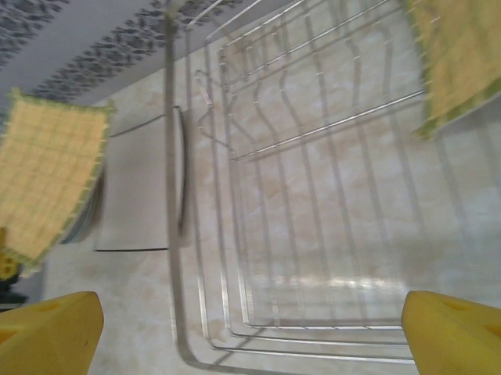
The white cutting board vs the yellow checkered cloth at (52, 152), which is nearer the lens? yellow checkered cloth
